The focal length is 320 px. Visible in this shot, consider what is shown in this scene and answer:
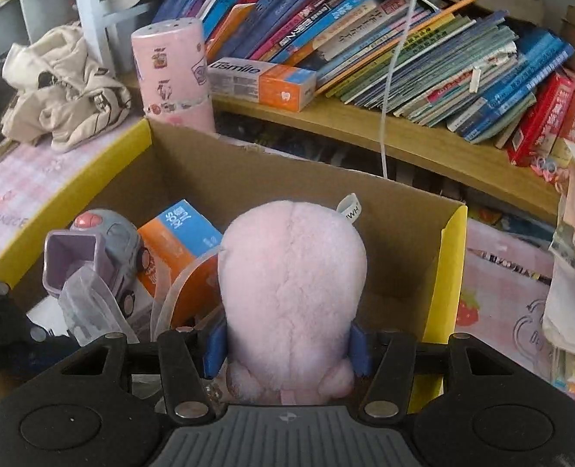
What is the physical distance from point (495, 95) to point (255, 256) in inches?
14.40

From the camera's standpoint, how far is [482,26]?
0.842ft

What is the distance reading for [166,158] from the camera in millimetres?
245

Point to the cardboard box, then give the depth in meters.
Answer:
(297, 176), 0.198 meters

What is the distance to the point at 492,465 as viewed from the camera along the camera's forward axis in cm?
3.5

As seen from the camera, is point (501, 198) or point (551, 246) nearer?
point (551, 246)

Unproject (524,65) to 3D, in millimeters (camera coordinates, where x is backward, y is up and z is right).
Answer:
(-264, 198, 278)

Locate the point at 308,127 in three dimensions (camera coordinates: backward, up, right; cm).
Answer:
(-38.2, 13.0, 2.6)

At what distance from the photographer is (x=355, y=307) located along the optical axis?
125mm

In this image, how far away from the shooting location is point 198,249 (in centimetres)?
18.4

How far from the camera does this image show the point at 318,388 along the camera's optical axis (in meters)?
0.109

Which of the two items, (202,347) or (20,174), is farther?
(20,174)

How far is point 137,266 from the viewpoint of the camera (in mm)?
165

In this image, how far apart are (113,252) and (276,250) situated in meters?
0.082

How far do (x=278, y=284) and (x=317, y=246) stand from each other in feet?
0.073

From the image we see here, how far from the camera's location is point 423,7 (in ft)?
0.915

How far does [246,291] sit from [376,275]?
14.5 centimetres

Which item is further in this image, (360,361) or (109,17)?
(109,17)
